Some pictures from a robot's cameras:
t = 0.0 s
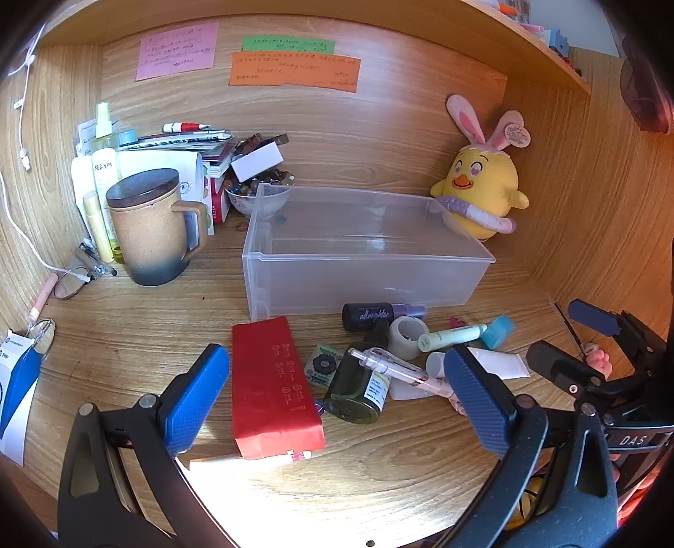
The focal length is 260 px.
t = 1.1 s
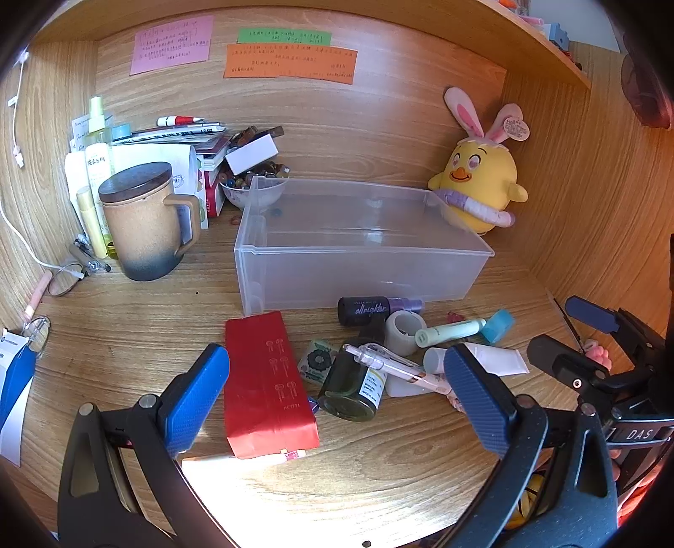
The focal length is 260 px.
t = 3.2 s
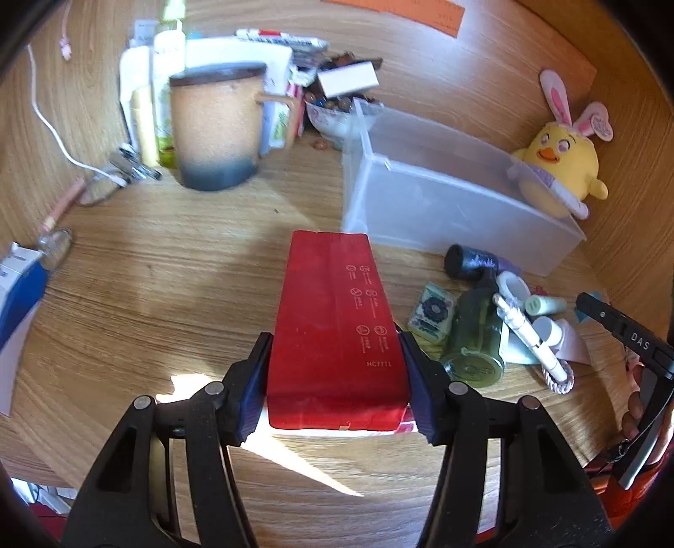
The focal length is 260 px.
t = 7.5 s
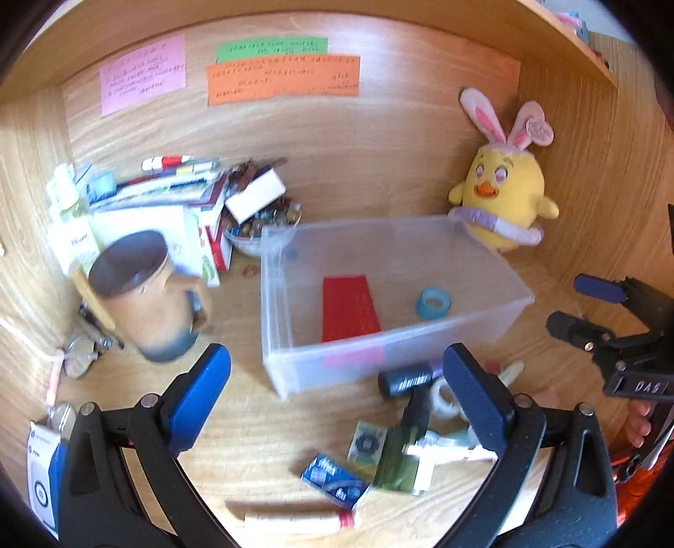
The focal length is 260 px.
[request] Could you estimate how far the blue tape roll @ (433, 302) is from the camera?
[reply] 287 mm
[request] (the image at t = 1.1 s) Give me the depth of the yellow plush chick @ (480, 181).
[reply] 356 mm
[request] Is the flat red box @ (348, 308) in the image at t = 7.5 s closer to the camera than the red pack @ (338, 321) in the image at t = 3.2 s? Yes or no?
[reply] no
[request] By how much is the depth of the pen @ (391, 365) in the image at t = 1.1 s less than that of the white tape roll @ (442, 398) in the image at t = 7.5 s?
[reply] 34 mm
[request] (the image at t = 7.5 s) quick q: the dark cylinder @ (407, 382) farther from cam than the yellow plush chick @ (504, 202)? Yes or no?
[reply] no
